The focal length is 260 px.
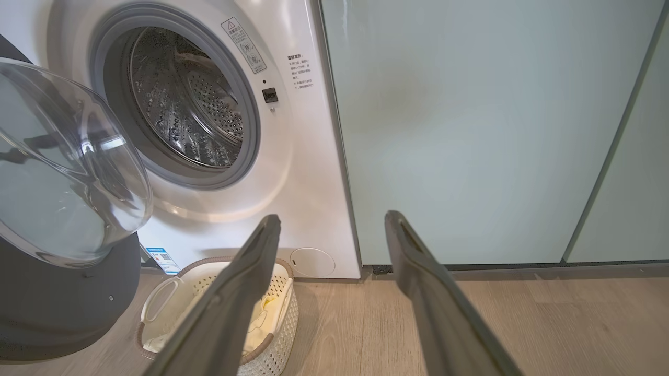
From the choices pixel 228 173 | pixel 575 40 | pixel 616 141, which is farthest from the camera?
pixel 228 173

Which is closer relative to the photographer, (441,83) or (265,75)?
(441,83)

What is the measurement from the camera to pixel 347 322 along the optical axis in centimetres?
57.3

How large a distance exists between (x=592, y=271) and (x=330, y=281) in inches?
23.49

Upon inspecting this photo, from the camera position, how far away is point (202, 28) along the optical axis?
37.7 centimetres

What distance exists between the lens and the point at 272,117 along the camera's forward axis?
0.442 m

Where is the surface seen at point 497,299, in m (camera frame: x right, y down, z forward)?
(0.368, 0.250, 0.561)

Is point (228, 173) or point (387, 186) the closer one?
point (387, 186)

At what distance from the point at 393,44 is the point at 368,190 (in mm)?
242

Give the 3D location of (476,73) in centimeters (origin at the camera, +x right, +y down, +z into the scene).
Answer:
(19.7, -15.7, 34.4)

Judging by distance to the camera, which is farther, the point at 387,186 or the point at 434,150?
the point at 387,186

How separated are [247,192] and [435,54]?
0.426 metres

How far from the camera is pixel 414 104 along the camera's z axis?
379mm

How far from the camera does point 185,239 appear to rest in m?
0.650

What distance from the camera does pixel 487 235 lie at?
0.499 m

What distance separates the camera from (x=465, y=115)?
0.377m

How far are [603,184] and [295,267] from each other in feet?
2.065

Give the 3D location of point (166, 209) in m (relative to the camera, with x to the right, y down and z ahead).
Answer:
(-0.391, 0.050, 0.600)

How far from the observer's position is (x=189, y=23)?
1.218 ft

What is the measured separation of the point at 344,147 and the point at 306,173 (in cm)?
9.0

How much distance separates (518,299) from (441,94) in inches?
19.46

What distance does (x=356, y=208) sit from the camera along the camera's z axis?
50.7cm

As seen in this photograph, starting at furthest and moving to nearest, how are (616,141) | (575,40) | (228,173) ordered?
(228,173) → (616,141) → (575,40)
